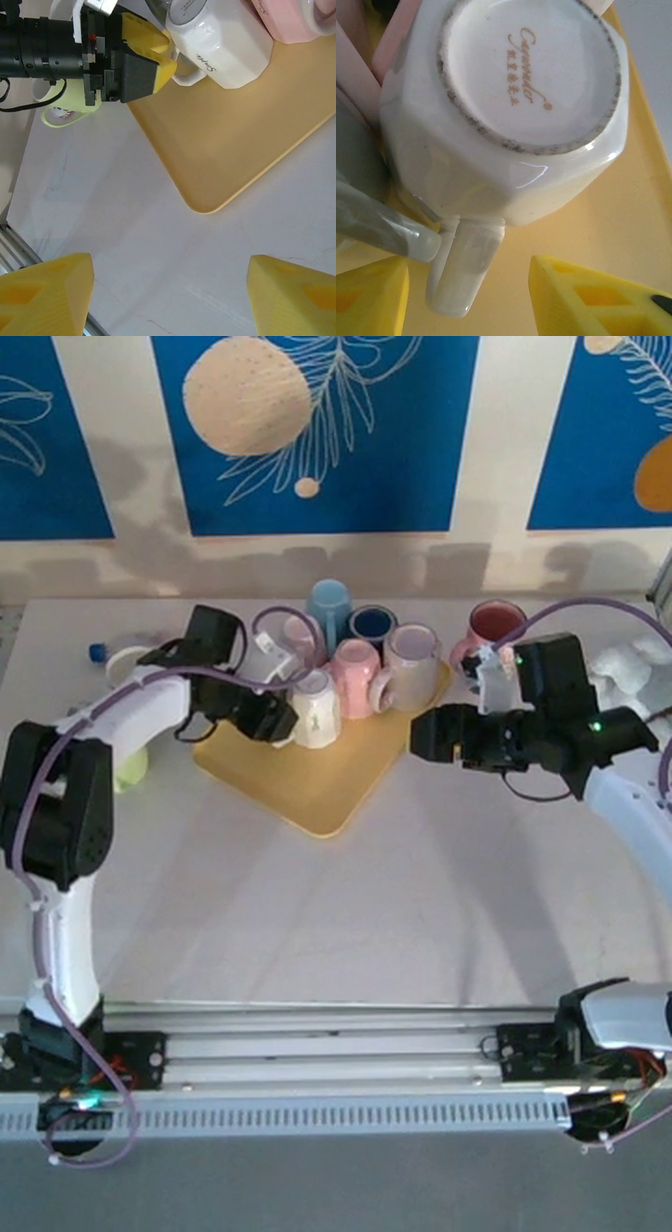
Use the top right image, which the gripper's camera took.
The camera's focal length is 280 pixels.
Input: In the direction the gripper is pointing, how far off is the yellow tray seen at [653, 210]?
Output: 3.5 inches.
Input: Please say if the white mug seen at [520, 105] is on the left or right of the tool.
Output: Right.
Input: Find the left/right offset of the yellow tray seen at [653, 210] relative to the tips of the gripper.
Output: 5.0 inches right.
